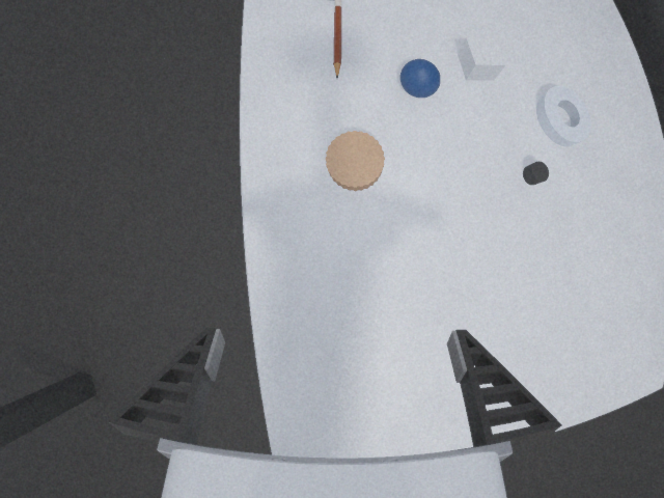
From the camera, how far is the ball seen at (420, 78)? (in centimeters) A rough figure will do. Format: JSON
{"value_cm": 26}
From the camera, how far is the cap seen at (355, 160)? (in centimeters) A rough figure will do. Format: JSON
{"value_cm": 28}
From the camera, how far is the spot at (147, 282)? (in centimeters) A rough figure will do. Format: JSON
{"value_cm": 100}
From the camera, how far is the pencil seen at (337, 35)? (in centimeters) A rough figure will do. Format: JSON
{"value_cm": 29}
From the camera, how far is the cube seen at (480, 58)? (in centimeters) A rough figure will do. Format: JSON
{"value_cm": 25}
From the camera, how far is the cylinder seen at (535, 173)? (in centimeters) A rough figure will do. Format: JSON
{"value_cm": 26}
